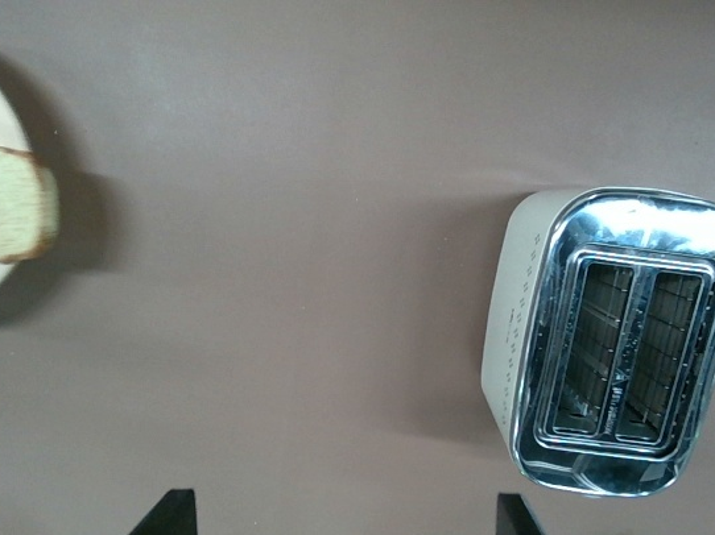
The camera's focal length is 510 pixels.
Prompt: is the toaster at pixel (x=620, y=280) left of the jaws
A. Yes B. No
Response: B

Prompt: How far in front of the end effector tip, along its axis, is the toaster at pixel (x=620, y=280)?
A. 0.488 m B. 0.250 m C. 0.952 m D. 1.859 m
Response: B

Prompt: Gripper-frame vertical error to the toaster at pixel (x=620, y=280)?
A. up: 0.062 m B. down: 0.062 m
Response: A

